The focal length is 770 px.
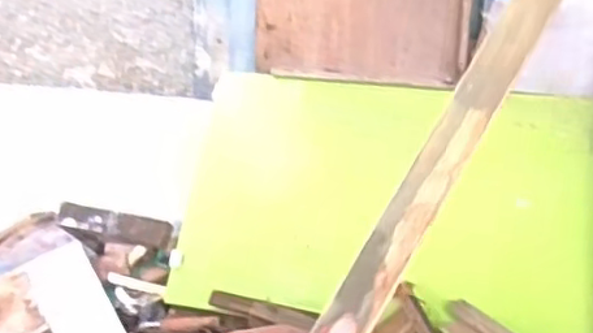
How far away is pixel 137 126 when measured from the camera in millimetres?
2137

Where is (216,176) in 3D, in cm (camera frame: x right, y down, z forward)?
(-18.0, 2.2, 175.5)

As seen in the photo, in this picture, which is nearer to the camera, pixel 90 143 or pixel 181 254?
pixel 181 254

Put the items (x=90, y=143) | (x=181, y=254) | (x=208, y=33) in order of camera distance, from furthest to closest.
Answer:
(x=90, y=143) > (x=208, y=33) > (x=181, y=254)

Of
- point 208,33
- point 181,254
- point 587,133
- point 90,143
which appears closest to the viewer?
point 587,133

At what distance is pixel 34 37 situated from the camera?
2160mm

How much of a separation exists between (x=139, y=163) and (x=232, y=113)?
45.2 centimetres

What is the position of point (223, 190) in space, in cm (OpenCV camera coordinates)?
(-16.3, 5.3, 173.5)

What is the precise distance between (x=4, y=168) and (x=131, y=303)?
2.352 feet

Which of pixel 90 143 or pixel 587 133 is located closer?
pixel 587 133

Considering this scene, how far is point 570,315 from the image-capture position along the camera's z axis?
1546 mm

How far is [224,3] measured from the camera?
6.379ft

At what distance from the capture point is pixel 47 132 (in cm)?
222.7

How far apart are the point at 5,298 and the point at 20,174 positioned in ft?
1.94

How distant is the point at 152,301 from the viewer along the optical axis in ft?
5.92

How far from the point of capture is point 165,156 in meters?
2.08

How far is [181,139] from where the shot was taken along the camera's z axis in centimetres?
206.0

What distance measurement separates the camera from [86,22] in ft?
6.88

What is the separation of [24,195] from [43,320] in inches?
26.93

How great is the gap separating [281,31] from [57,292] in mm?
778

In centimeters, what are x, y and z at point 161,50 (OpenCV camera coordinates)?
(-35.2, -30.6, 204.0)

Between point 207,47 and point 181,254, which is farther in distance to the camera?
point 207,47

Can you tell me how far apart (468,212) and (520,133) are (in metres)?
0.21
